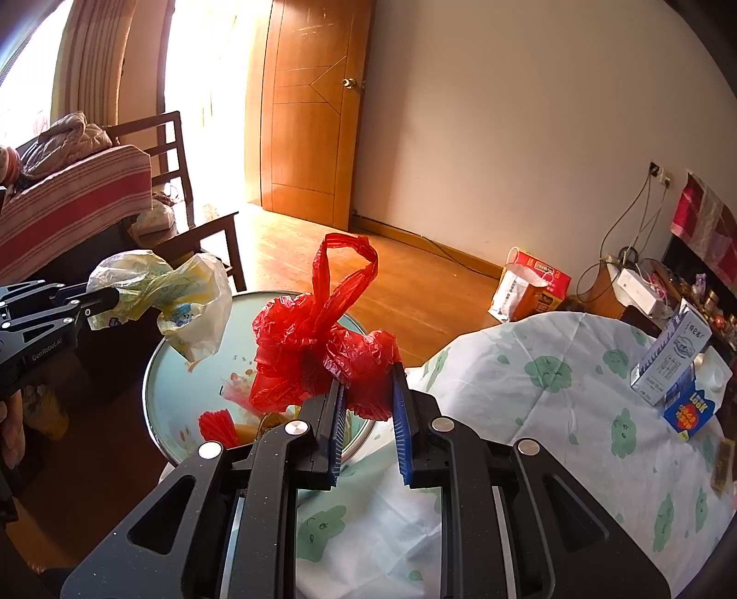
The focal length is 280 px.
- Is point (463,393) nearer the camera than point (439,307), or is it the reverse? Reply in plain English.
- Of point (439,307) and point (463,393), the one nearer the lens is point (463,393).
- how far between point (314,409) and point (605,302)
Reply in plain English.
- Point (605,302) lies at a distance from point (314,409) of about 61.5 in.
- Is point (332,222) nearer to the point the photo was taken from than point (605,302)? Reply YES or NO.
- NO
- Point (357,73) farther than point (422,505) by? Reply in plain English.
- Compared with point (422,505), point (357,73) is farther from the lens by 42.3 in.
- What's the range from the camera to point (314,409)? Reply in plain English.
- By my estimate, point (314,409) is 3.5 in from the camera.
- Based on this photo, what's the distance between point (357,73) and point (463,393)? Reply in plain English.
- As the crow flies, point (357,73) to point (463,393) is 66.8 in.
